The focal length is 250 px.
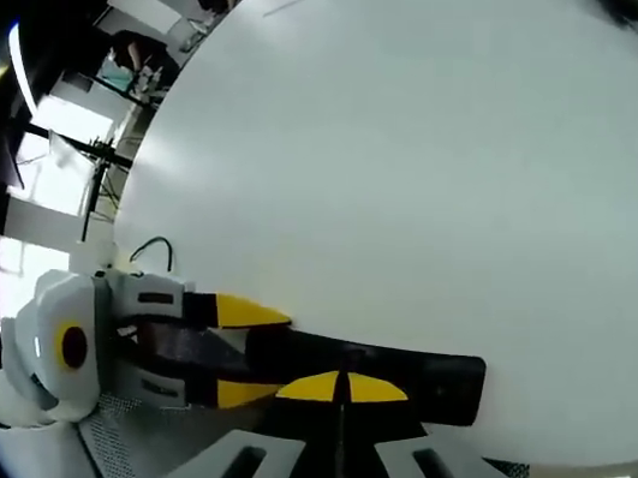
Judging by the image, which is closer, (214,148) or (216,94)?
(214,148)

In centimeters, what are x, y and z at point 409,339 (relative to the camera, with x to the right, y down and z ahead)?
(4.8, 5.4, 12.3)

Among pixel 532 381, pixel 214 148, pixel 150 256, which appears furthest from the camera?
pixel 150 256

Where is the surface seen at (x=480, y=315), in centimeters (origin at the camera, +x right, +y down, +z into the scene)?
(8.2, 3.9, 10.6)

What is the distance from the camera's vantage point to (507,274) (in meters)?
0.102

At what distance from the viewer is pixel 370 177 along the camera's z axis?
15.9cm

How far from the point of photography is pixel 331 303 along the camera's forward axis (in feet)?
0.506

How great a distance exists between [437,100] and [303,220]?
131 millimetres

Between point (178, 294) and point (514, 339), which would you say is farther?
point (178, 294)

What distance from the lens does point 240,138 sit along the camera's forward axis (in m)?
0.258

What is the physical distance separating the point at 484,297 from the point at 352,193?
103 millimetres

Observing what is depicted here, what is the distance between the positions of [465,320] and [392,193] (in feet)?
0.279

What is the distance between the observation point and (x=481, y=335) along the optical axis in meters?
0.103

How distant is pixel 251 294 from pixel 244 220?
0.217 feet

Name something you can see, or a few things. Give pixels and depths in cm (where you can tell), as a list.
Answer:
- remote control (386, 377)
- white table (434, 160): 13.8 cm

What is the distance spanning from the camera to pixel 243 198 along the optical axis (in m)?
0.225

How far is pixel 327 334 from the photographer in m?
0.150

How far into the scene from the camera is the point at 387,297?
0.446 feet
